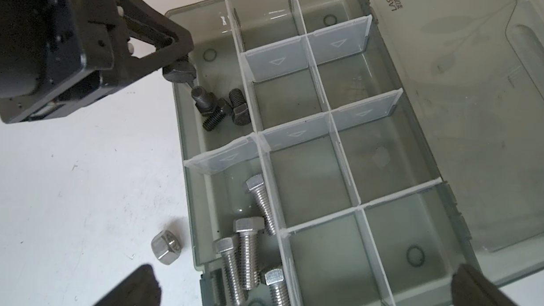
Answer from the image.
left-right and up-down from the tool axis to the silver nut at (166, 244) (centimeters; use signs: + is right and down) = -11.3, 11.6
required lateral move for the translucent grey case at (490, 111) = right
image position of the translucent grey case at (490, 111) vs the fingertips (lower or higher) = higher
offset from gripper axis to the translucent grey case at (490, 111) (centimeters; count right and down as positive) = 18.7, 4.5
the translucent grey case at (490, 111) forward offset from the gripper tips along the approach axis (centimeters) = 20.3
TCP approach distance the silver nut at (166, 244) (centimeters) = 11.4
